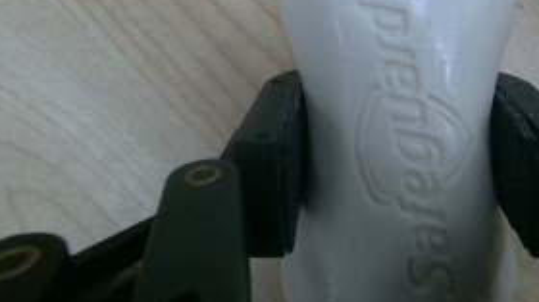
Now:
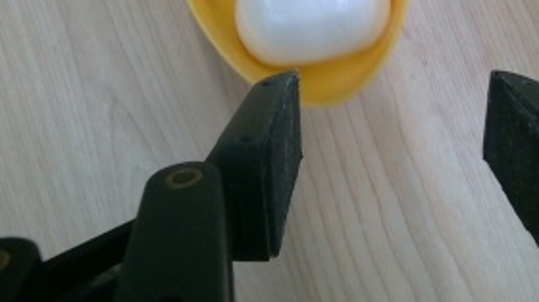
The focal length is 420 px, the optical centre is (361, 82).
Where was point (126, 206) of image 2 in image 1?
out of view
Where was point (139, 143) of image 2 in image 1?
out of view
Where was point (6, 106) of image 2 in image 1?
out of view
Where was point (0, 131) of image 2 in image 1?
out of view
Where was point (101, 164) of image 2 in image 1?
out of view
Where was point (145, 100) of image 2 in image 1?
out of view
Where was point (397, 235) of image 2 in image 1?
out of view
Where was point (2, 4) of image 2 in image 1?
out of view
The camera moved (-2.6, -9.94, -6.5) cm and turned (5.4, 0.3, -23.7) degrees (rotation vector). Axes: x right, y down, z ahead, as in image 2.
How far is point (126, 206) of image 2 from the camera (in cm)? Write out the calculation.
Same point in image 1: out of view, so can't triangulate
Depth by eye ≈ 17.6 cm
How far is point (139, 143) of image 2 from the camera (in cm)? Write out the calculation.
Same point in image 1: out of view, so can't triangulate
Depth by eye ≈ 17.8 cm
